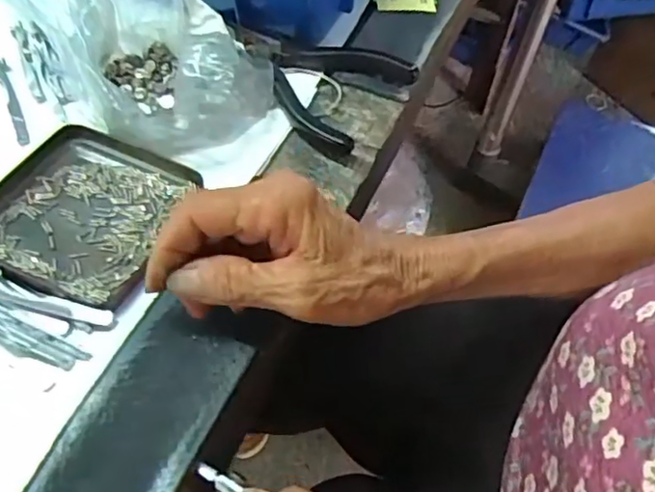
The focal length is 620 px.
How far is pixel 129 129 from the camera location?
347 millimetres

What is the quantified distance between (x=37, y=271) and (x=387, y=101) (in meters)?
0.233

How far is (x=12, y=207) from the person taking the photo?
33.7cm

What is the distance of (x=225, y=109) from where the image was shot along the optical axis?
0.369m

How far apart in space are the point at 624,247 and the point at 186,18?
29.7cm

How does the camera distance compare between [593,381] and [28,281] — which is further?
[28,281]

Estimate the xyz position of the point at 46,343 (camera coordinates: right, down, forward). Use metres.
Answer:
(-0.130, 0.045, 0.288)

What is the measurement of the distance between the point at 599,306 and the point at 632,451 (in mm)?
79

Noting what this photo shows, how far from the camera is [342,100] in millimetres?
411

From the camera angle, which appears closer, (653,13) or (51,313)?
(51,313)

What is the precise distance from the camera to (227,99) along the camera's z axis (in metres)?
0.369

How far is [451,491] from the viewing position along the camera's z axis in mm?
399

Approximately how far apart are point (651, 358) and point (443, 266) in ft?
0.300

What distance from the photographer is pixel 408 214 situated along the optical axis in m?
1.197

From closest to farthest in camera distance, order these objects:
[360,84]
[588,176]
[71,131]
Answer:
1. [71,131]
2. [360,84]
3. [588,176]

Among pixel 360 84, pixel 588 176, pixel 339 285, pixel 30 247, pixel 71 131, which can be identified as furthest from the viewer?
pixel 588 176

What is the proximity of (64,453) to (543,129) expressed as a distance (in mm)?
1401

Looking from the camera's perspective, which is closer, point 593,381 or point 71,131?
point 593,381

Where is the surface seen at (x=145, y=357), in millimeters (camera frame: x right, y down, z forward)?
(-82, 50, 279)

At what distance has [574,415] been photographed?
0.265 m

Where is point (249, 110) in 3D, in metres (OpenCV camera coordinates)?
(-0.047, -0.082, 0.376)

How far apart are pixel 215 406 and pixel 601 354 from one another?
0.166m

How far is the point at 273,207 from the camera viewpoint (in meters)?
0.250
